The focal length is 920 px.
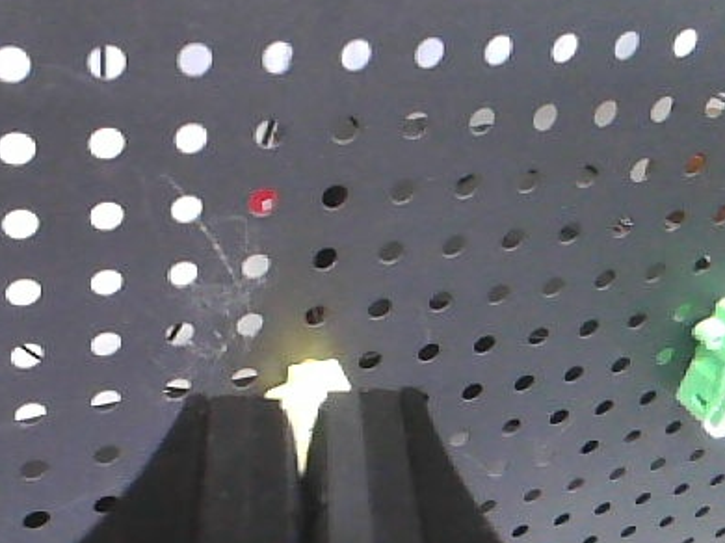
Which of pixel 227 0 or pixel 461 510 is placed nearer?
pixel 461 510

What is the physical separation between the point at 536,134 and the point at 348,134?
0.153ft

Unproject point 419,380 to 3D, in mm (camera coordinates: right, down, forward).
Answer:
(14, 28, 237)

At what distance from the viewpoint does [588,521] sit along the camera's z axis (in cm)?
30.9

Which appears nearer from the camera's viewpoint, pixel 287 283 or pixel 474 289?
pixel 287 283

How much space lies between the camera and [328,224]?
0.199 meters

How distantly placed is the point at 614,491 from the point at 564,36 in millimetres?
167

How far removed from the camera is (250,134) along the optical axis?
17.9 cm

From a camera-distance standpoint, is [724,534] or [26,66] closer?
[26,66]

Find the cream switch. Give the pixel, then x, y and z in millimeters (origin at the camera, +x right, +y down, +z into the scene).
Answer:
(309, 376), at (-12, 24, 213)

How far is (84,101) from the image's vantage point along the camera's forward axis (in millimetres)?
162

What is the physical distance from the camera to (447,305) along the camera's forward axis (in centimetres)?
22.7

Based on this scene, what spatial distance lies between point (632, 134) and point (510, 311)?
0.053 metres

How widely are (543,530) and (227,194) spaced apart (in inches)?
6.85

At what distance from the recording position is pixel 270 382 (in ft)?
0.711

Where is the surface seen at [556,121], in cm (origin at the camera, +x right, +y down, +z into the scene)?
(4.4, -3.4, 20.9)

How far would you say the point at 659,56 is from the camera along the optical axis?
0.211 meters

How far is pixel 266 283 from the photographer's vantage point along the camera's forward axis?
201 millimetres
